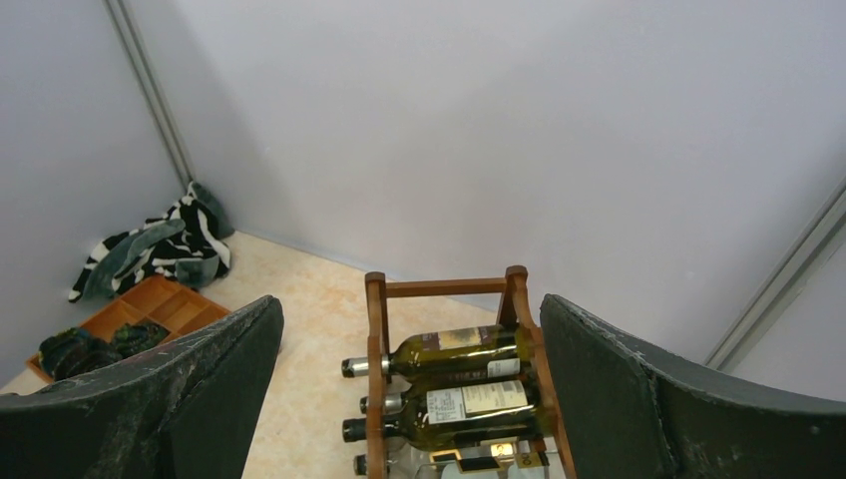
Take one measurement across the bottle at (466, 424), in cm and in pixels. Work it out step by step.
Actual size ≈ 7.1 cm
Edge pixels: (463, 387), (469, 446)
Apparent size = sqrt((469 - 463)^2 + (446 - 387)^2) = 59 px
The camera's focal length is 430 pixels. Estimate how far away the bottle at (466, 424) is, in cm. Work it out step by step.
Distance = focal length * actual size / apparent size = 430 * 7.1 / 59 = 51.7 cm
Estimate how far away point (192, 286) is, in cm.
91.8
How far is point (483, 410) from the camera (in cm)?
53.6
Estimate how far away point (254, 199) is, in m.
1.026
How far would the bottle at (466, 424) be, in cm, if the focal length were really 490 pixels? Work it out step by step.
Distance = focal length * actual size / apparent size = 490 * 7.1 / 59 = 59.0 cm
